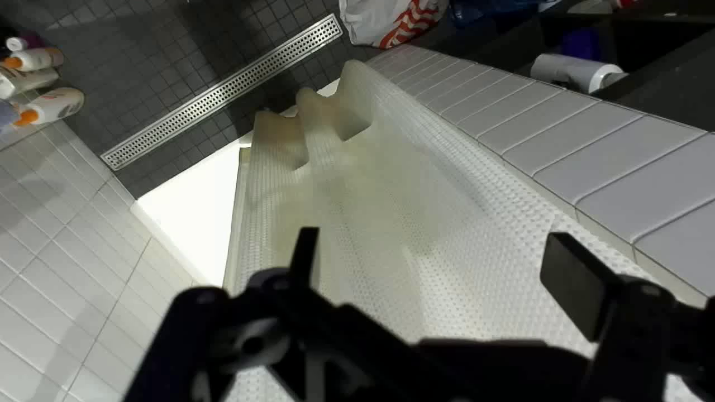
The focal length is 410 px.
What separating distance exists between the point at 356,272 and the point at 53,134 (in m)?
1.256

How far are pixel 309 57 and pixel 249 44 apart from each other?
0.210 metres

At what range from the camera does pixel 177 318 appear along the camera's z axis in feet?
0.316

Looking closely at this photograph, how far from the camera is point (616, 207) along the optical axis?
0.377 meters

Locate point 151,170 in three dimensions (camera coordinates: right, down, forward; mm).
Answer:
(-778, -116, 1539)

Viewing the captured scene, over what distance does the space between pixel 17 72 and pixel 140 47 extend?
34.5 cm

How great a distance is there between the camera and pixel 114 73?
1.382 metres

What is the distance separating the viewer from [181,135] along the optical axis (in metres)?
1.504

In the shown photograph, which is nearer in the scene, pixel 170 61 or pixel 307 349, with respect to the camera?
pixel 307 349

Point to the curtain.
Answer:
(380, 185)

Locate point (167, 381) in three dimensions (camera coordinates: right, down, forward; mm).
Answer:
(-37, 35, 79)

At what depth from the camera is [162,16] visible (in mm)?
1322

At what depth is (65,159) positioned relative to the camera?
1282mm

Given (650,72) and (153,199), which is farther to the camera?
(153,199)

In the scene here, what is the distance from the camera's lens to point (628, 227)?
0.354 metres

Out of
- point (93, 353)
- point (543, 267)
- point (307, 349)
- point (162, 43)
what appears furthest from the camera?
point (162, 43)

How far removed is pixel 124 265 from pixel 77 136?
0.532 meters

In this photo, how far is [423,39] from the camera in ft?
4.157
